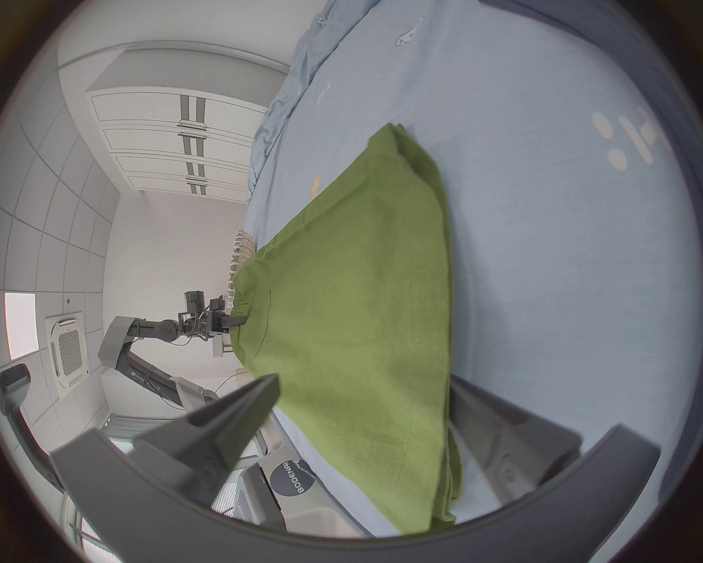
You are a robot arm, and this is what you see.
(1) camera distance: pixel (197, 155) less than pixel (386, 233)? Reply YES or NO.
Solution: NO
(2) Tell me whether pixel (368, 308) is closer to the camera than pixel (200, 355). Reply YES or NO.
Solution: YES
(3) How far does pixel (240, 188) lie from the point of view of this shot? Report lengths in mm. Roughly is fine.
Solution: Roughly 1872mm
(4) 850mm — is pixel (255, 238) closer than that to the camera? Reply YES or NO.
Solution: YES
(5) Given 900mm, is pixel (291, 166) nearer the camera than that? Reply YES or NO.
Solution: YES
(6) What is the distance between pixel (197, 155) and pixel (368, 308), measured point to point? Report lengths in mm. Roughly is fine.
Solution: Roughly 2096mm
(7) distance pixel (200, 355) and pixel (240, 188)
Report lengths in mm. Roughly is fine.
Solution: Roughly 2818mm
